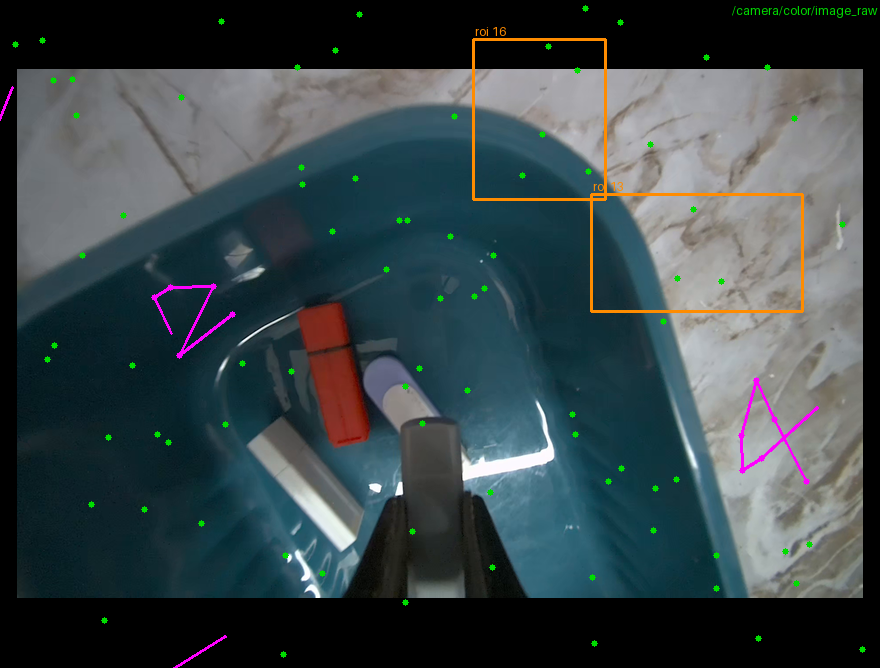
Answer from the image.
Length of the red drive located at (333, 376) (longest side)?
About 5.4 centimetres.
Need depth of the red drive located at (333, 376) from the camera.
Maybe 11.7 centimetres.
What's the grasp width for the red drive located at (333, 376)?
Approximately 1.7 centimetres.
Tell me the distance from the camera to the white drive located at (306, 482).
I'd say 11.9 centimetres.
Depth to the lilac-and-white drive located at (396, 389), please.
Roughly 11.9 centimetres.
